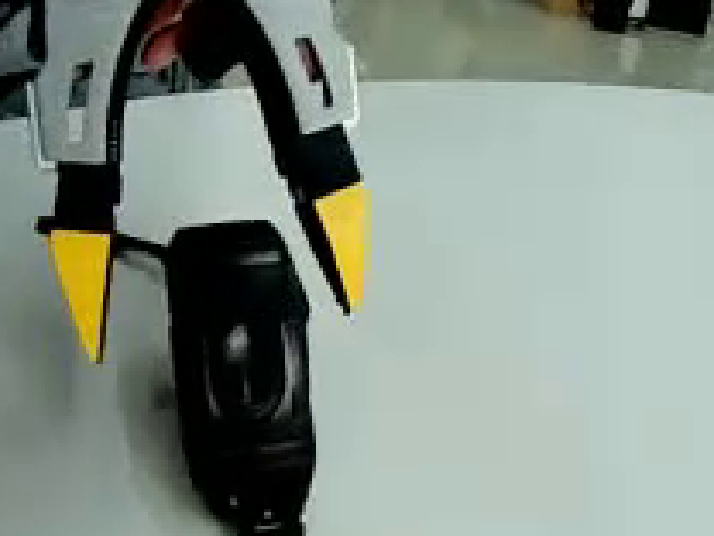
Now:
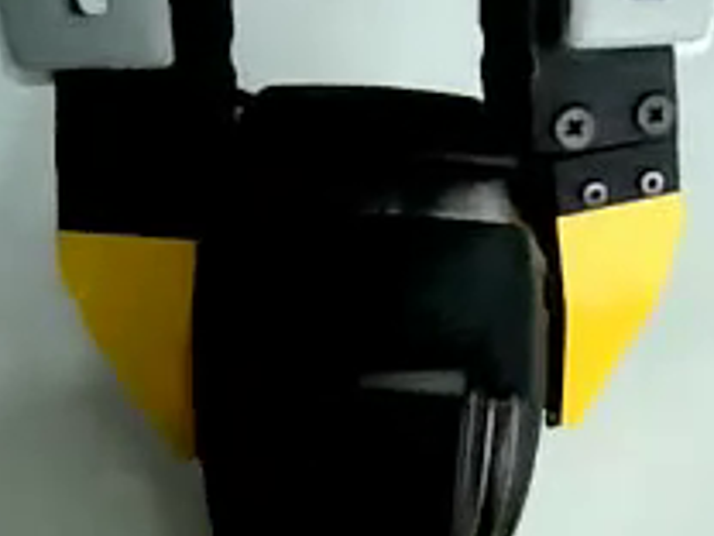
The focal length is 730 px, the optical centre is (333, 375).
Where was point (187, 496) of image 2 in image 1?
[150, 447]
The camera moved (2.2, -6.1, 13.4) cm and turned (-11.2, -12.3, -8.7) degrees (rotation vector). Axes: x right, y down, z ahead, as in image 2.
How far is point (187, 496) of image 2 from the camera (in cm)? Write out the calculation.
Match in image 1: (150, 447)
Lens distortion: small
With the camera's turn undone = (150, 447) rotated by (11.2, 12.3, 8.7) degrees = (312, 288)
Disparity in y = 288 - 496 = -208 px
Pixels from centre = 288 - 375 = -87 px
Depth = (focal length * move down - pixels from centre * move ahead) / disparity = (730 * (-6.1) - (-87) * 13.4) / (-208) = (-4453 - (-1165.8)) / (-208) = -3287.2 / (-208) = 15.8 cm
